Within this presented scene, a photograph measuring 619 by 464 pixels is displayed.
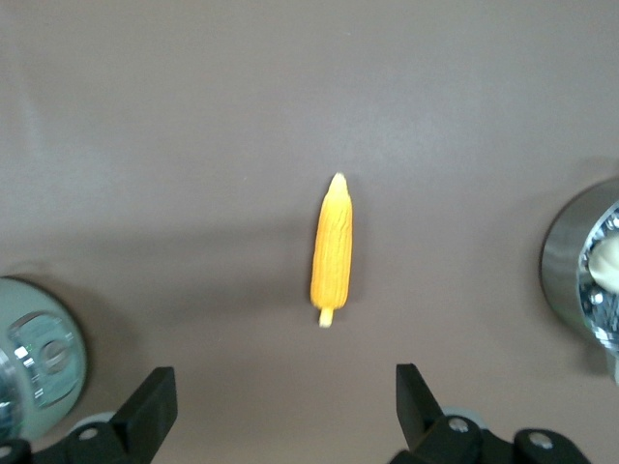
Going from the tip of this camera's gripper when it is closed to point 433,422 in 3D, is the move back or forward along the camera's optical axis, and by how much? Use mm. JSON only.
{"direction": "back", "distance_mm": 53}

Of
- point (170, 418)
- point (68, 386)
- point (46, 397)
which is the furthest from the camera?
point (68, 386)

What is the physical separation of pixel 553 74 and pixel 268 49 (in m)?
0.371

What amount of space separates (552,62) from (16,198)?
2.491 feet

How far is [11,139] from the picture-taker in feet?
1.730

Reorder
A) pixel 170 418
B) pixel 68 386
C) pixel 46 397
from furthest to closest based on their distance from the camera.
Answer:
pixel 68 386 > pixel 46 397 > pixel 170 418

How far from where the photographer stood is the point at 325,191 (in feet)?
1.692

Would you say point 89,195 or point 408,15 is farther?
point 89,195

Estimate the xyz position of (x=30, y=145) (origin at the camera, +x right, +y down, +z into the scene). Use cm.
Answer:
(-40.0, -12.5, 52.7)

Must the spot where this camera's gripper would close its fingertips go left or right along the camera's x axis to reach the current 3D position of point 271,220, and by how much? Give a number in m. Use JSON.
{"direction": "left", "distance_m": 0.046}

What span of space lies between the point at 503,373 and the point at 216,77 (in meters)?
0.580

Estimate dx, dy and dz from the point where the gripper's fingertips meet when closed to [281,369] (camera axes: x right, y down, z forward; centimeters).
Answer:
(-3.4, 14.3, 39.2)

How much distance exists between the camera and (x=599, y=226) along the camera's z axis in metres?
0.440

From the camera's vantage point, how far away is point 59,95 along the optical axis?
0.515 metres

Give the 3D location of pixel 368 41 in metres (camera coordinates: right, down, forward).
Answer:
(0.074, -0.250, 0.484)

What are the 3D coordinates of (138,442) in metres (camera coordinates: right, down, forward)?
(-0.055, 0.067, 0.118)

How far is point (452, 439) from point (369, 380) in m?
0.484

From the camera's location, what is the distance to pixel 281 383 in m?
0.559

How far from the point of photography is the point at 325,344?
54.7 centimetres

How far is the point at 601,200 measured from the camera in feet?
1.496

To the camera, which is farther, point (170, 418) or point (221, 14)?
point (221, 14)

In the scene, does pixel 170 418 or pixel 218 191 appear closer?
pixel 170 418

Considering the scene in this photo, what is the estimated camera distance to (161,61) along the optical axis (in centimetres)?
50.2

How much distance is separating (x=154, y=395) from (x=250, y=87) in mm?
451

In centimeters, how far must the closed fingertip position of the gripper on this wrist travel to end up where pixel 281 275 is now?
37.3

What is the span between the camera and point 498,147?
19.44 inches

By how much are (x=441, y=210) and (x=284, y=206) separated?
0.215 meters
